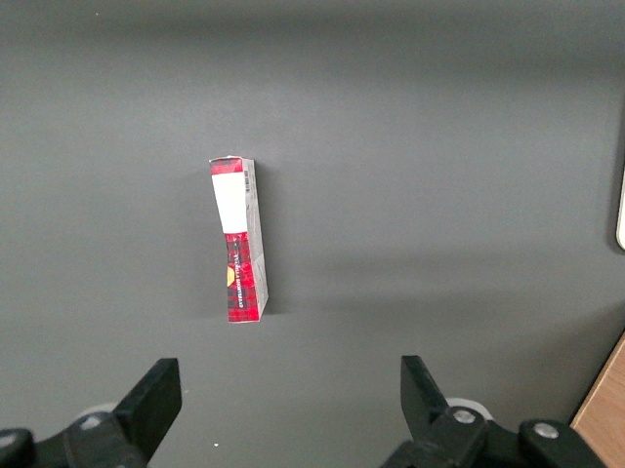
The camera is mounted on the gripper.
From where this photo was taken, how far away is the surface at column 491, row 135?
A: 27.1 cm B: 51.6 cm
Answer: B
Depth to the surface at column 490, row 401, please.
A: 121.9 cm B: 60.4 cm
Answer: B
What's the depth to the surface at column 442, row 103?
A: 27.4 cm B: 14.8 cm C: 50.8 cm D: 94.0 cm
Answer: C
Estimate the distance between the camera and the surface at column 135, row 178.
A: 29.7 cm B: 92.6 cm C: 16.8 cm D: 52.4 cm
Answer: D
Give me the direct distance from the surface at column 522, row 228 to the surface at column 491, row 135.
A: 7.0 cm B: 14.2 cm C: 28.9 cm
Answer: B
